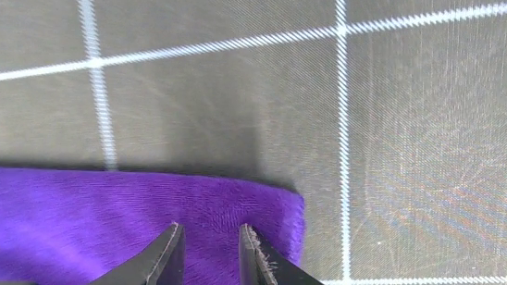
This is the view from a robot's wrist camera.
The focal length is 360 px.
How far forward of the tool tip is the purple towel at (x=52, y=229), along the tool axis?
1.3 cm
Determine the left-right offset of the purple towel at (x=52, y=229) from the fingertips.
7.5 cm left
